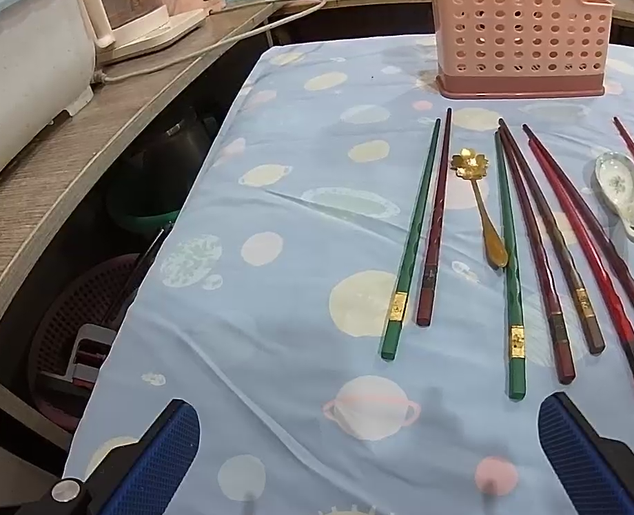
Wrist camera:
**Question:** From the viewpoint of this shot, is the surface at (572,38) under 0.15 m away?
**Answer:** No

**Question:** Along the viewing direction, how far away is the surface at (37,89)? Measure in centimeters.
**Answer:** 35.8

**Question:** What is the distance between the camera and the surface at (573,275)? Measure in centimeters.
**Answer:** 21.4

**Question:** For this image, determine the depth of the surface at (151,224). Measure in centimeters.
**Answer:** 63.9

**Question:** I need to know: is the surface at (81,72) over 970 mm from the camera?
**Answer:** No

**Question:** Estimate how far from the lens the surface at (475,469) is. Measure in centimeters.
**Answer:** 16.1

